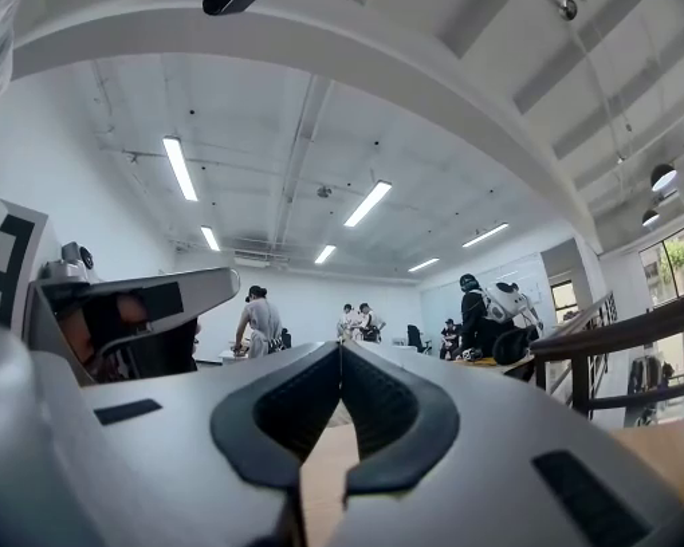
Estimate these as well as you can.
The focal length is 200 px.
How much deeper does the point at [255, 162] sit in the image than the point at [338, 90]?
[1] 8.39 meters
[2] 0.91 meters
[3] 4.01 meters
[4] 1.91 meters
[2]

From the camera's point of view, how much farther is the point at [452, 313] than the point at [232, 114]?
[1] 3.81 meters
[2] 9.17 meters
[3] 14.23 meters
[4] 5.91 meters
[1]

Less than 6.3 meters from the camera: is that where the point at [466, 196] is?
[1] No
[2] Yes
[2]

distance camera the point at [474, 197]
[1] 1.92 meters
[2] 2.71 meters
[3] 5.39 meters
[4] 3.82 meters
[4]

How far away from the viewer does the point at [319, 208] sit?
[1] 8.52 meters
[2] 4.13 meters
[2]

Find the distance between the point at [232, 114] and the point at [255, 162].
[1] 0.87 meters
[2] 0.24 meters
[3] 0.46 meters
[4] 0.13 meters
[1]

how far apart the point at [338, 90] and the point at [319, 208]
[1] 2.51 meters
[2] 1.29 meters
[1]

